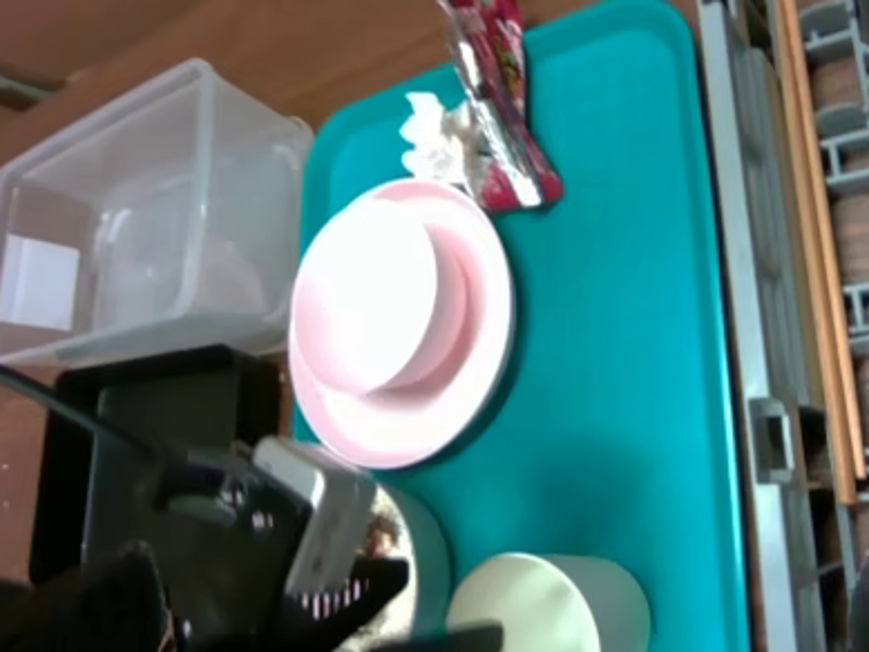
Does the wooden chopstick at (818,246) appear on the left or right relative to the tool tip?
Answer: right
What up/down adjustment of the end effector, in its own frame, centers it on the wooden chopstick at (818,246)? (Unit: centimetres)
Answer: down by 3.3
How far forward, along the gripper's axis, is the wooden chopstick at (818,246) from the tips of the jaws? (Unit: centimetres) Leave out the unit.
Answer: 23.3
